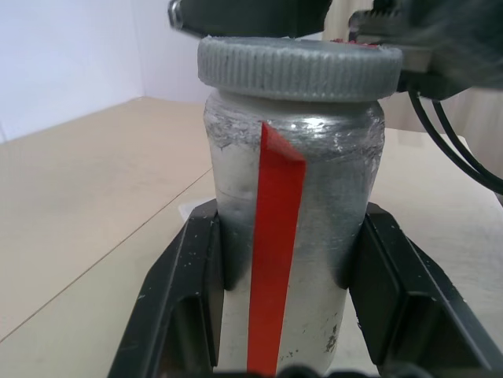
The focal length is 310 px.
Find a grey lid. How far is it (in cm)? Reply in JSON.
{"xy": [281, 68], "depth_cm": 5.7}
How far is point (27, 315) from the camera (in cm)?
22.8
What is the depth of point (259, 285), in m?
0.075
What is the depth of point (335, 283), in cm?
8.2
